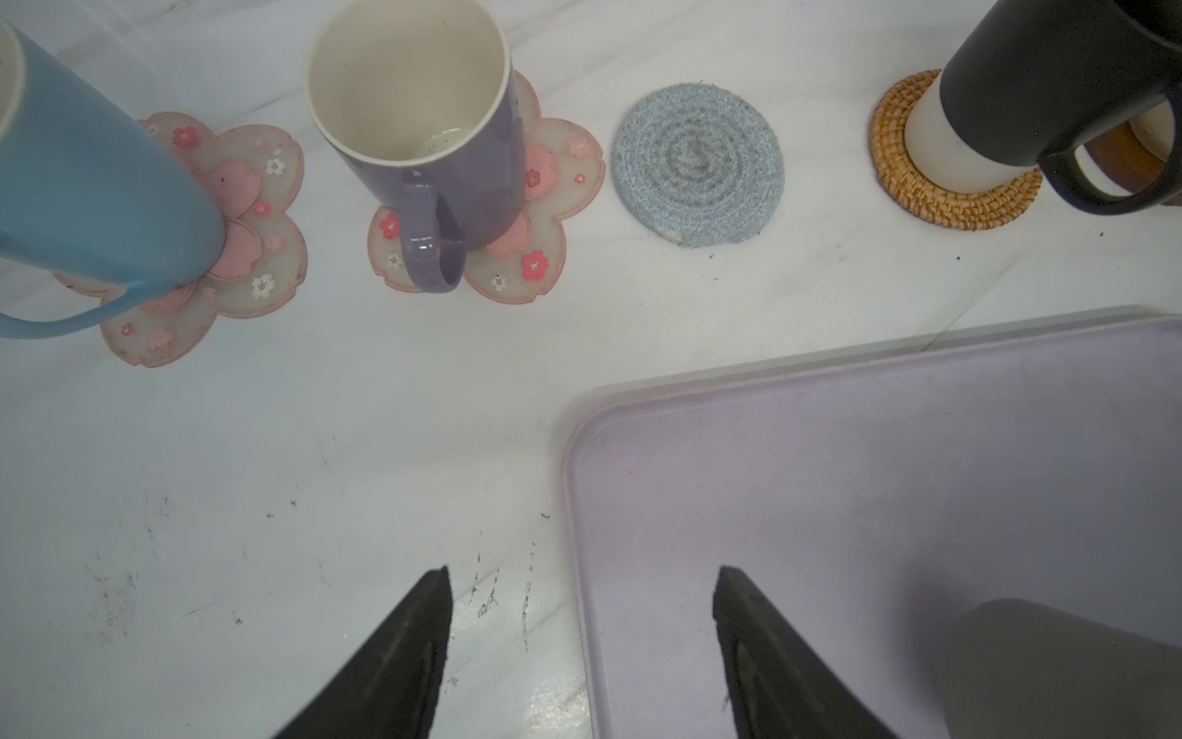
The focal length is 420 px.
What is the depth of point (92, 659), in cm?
20.9
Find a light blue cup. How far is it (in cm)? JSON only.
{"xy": [108, 214], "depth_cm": 18.5}
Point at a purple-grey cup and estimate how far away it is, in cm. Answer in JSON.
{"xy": [412, 90], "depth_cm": 22.2}
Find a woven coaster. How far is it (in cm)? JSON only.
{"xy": [950, 209], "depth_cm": 25.5}
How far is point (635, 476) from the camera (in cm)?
22.4
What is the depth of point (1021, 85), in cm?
19.4
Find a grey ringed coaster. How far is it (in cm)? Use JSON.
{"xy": [695, 147], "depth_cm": 26.1}
